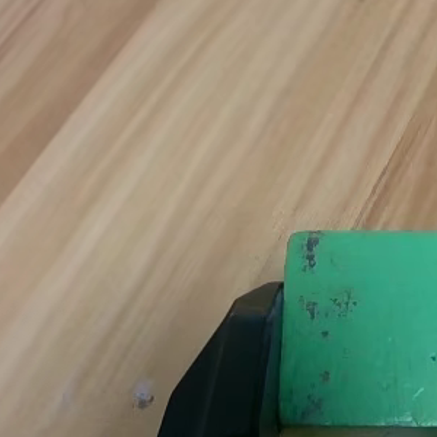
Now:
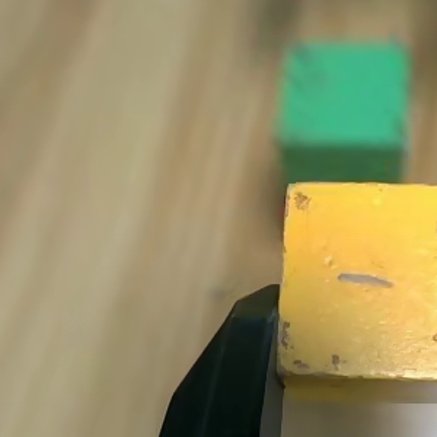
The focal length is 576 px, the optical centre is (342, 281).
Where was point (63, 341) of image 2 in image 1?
[306, 22]
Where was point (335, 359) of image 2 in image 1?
moved
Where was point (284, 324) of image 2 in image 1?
moved
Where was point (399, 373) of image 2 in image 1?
moved
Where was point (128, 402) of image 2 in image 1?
[375, 93]
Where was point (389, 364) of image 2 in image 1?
moved
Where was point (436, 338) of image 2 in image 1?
moved
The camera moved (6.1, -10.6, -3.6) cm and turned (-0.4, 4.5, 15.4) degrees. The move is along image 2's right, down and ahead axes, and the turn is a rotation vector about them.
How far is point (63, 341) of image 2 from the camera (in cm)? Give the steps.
In image 1: (306, 22)
Lens distortion: small
Without the rotation = (306, 22) rotated by (0.4, -4.5, -15.4) degrees = (191, 39)
Disparity in y = 39 - 341 = -302 px
Pixels from centre = 39 - 281 = -242 px
Depth = (focal length * move down - pixels from centre * move ahead) / disparity = (576 * (-10.6) - (-242) * (-3.6)) / (-302) = (-6105.6 - 871.2) / (-302) = -6976.8 / (-302) = 23.1 cm
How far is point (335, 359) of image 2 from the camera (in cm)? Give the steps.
In image 1: it moved, so can't triangulate
Depth ≈ 10.4 cm
